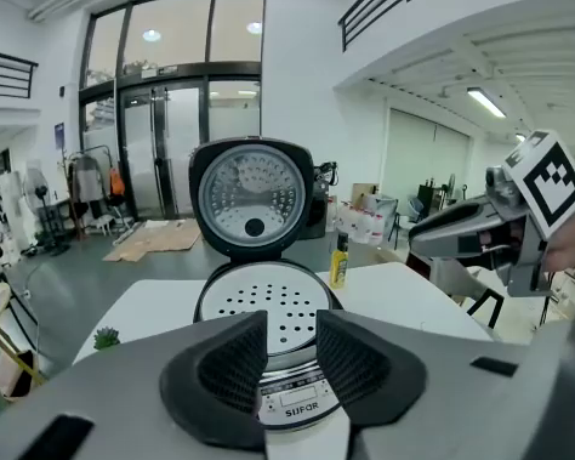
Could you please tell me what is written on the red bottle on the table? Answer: The bottle is actually yellow, and its writing isn't legible.
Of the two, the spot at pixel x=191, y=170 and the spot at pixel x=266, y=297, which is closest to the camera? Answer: The spot at pixel x=191, y=170, I think.
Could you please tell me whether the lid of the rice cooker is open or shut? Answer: The rice cooker's lid is open.
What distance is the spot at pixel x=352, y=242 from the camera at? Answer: Roughly 269 cm from the viewpoint.
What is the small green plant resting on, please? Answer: The small green plant is on the white table.
